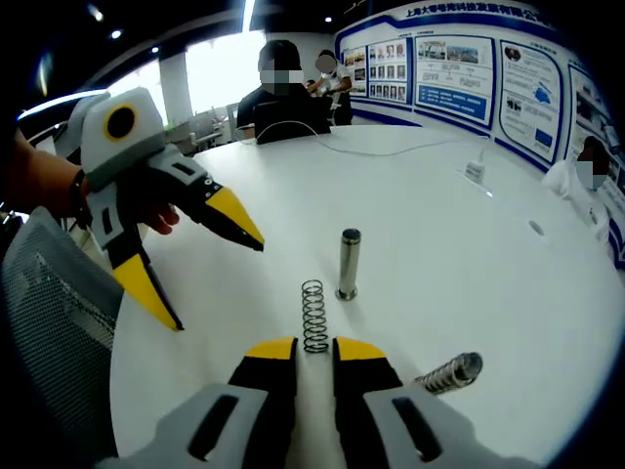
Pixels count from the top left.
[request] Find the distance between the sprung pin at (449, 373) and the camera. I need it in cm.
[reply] Roughly 6.1 centimeters.
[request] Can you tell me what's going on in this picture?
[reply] Two grippers with yellow-tipped jaws are over a white table holding a loose spring, an upright metal pin and another pin with a spring around it, while people and wall posters appear in the background.
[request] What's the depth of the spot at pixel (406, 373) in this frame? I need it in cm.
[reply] The camera is 10.1 centimeters from the spot at pixel (406, 373).
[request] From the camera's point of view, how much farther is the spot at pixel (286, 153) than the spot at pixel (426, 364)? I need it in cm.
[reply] Around 32.5 centimeters deeper.
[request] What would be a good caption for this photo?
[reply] Yellow-tipped grippers at work with metal pins and springs on a white table.
